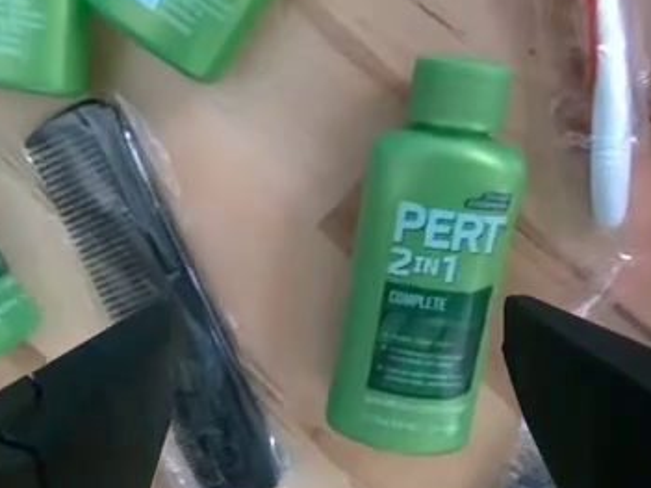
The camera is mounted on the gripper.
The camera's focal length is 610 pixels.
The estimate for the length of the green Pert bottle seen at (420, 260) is 9.7 centimeters.
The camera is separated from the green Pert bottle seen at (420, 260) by 14.1 centimeters.
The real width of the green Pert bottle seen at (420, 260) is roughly 3.5 centimeters.
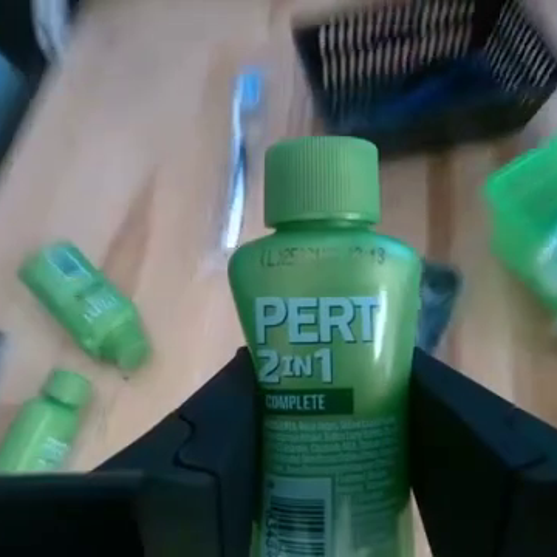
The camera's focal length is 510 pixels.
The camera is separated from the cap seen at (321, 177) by 9.1 centimeters.
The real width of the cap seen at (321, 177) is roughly 2.1 centimeters.
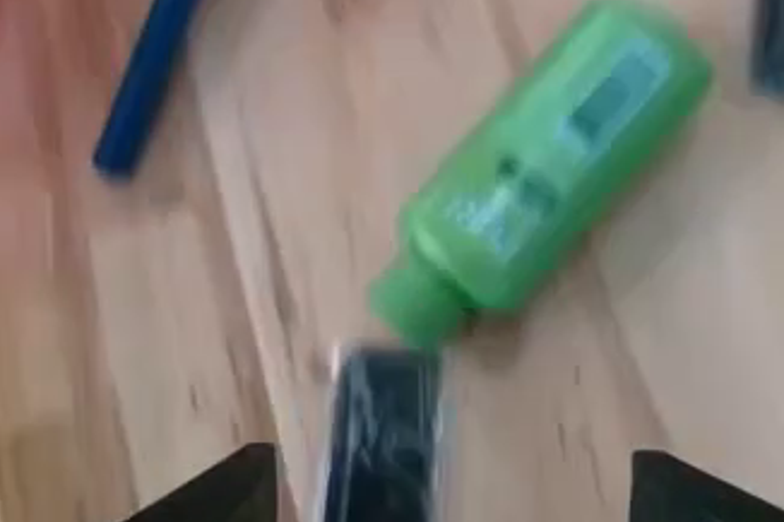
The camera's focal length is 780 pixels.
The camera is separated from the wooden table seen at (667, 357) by 19.3 centimeters.
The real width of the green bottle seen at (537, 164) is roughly 3.6 centimeters.
